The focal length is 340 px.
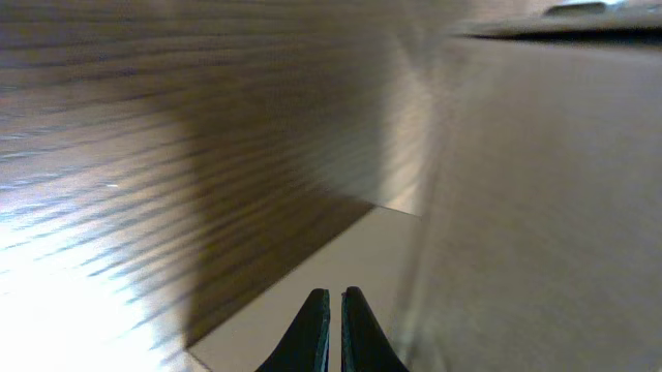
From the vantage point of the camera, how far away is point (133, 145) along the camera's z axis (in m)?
0.123

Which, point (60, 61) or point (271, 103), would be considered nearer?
point (60, 61)

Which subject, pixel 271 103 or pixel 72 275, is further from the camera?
pixel 271 103

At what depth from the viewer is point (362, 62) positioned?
236mm

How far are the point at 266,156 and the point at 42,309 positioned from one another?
10.8 cm

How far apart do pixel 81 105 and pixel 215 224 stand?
2.93 inches

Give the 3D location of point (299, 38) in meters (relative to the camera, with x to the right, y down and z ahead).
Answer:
(-0.018, -0.079, 0.180)

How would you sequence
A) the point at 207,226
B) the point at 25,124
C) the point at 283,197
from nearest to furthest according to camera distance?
the point at 25,124
the point at 207,226
the point at 283,197

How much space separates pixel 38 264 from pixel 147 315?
0.161 feet

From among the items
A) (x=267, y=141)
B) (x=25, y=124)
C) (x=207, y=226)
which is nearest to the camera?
(x=25, y=124)

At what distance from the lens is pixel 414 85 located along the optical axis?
31.7 centimetres

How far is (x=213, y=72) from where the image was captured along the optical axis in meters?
0.142

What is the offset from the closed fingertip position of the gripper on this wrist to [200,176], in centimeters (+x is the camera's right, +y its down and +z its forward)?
(-5.8, -3.8, 5.3)

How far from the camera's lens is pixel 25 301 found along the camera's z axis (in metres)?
0.106

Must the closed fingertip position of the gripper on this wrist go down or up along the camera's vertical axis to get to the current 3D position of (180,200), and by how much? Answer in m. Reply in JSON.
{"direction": "up", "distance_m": 0.027}

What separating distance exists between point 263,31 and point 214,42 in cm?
2.9

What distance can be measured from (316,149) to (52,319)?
0.487 feet

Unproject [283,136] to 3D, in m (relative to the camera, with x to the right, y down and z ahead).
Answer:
(-0.027, -0.027, 0.187)

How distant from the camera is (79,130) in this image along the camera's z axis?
108mm

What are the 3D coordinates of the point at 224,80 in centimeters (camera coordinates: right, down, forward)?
(-4.8, -4.7, 14.8)

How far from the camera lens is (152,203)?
0.133 metres

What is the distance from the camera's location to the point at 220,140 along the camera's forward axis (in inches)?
6.04

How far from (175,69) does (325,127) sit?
0.342 ft

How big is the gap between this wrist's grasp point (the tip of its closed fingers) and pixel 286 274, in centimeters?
12.7

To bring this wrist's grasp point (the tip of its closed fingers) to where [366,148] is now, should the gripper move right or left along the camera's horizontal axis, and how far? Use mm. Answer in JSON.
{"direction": "right", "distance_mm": 27}

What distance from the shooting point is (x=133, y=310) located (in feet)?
0.449

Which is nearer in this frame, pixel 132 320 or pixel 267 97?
pixel 132 320
